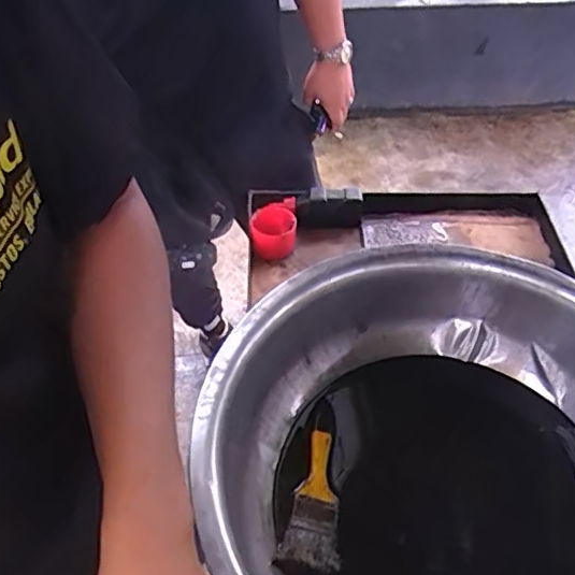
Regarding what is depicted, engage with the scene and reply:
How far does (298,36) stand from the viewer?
107.9 centimetres

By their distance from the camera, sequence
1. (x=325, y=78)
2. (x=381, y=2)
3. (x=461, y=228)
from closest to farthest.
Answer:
(x=461, y=228) < (x=325, y=78) < (x=381, y=2)

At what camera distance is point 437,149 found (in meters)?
2.323

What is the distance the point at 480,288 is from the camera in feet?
2.383

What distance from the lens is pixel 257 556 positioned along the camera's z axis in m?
0.585

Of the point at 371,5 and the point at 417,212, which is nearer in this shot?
the point at 417,212

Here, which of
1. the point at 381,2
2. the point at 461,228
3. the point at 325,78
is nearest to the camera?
the point at 461,228

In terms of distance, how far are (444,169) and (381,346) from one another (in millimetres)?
1655

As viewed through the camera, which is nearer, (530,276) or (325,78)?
(530,276)

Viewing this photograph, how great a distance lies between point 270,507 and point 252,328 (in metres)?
0.190

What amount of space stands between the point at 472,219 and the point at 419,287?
0.797ft

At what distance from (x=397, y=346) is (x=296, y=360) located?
0.137m

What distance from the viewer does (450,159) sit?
2.279 meters

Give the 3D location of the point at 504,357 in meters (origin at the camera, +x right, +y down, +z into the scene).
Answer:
(0.264, 0.085, 0.739)

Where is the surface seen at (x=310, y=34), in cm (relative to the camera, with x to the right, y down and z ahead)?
(4.0, -44.4, 106.2)

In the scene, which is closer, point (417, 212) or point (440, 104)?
point (417, 212)

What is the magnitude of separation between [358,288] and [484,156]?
5.783 ft

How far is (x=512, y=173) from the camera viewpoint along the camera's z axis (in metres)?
2.265

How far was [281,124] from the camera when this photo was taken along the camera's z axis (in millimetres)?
1127

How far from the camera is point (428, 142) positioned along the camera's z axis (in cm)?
233.4

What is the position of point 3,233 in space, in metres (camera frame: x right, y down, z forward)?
(-0.133, -0.025, 0.288)

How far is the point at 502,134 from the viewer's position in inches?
93.66

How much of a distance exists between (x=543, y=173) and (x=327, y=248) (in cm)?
162.1
